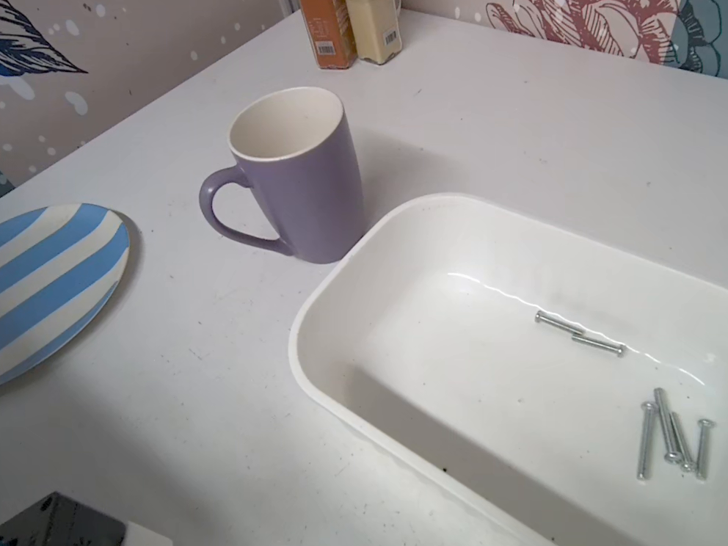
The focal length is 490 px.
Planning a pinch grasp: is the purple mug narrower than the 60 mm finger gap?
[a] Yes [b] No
[b]
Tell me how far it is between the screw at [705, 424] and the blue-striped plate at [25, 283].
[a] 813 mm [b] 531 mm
[b]
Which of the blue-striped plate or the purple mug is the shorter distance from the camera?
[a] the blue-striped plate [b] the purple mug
[b]
